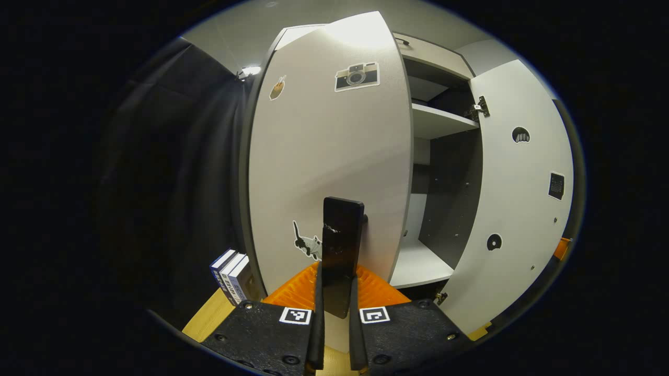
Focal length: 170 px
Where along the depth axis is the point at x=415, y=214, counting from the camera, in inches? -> Approximately 19.0 inches.
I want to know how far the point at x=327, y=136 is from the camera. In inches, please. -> Approximately 5.0 inches.
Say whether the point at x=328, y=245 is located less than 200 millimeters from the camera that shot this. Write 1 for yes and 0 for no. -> 1
